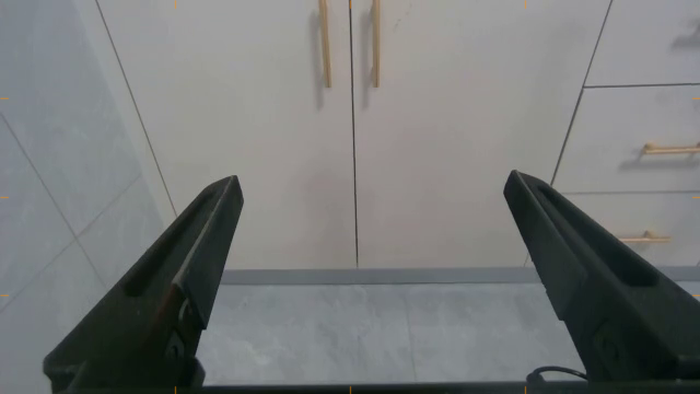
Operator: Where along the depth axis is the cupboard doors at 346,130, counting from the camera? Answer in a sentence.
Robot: Measured from the camera, the cupboard doors at 346,130 is 67.1 centimetres away.
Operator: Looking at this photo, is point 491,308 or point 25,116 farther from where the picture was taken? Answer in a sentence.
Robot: Of point 491,308 and point 25,116, the one farther from the camera is point 491,308.
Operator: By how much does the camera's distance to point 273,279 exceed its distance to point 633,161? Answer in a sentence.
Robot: From the viewpoint, point 273,279 is farther than point 633,161 by approximately 26.4 centimetres.
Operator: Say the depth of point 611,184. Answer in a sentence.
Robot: The camera is separated from point 611,184 by 74.4 centimetres.
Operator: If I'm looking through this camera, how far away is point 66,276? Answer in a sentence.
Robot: The estimated depth of point 66,276 from the camera is 53.7 centimetres.
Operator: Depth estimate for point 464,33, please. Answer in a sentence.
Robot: Point 464,33 sits 56.9 centimetres from the camera.
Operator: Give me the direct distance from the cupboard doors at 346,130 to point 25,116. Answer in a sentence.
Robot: Measured point to point, the cupboard doors at 346,130 and point 25,116 are 47.3 centimetres apart.
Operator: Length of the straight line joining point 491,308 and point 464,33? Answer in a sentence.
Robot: A string stretched from point 491,308 to point 464,33 would measure 67.2 centimetres.
